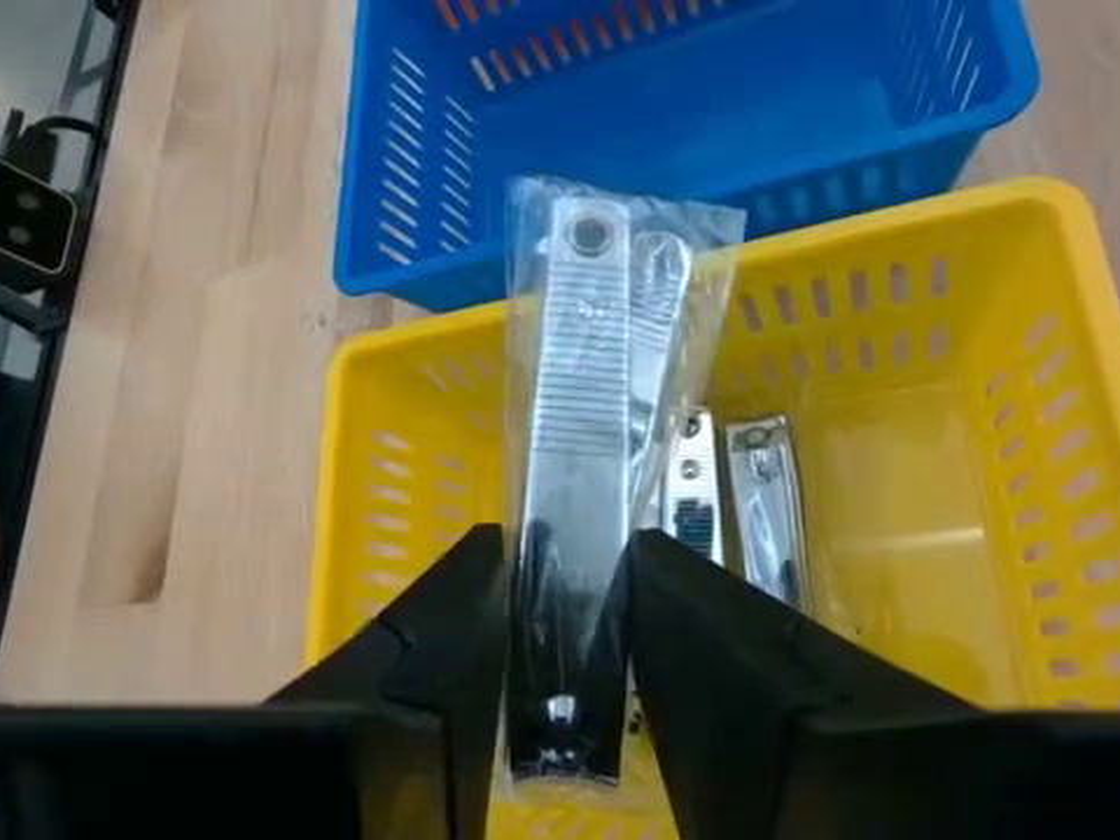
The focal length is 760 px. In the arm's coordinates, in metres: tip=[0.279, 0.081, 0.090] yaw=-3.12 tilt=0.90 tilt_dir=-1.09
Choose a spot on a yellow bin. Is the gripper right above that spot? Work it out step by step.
Yellow bin: pixel (906, 537)
Spot straight below the gripper: (559, 556)
Offset right in the picture ~ 0.045 m
Offset up in the picture ~ 0.017 m
Picture right, in the arm's axes = (cos(yaw), sin(yaw)) = (cos(-3.12), sin(-3.12)) = (-1.000, -0.022)
Picture up, in the arm's axes = (-sin(yaw), cos(yaw)) = (0.022, -1.000)
Move = offset right * picture right + offset up * picture up = 0.045 * (-1.000, -0.022) + 0.017 * (0.022, -1.000) = (-0.045, -0.018) m
New position = tip + move = (0.279, 0.081) + (-0.045, -0.018) = (0.234, 0.063) m
Distance to move = sqrt((-0.045)**2 + (-0.018)**2) = 0.048 m
Lined up (within 0.02 m)? 0.048 >= 0.02, so no
